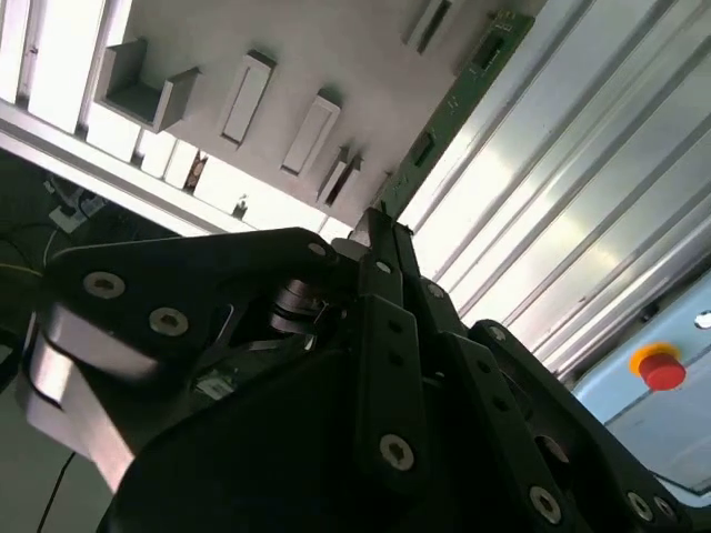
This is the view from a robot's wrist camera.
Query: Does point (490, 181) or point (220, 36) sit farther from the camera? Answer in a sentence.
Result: Out of point (490, 181) and point (220, 36), the one further from the camera is point (490, 181).
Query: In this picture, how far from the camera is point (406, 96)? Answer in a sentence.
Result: The distance from the camera to point (406, 96) is 276 mm.
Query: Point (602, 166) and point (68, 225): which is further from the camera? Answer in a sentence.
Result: Between point (602, 166) and point (68, 225), the greater distance from the camera belongs to point (68, 225).
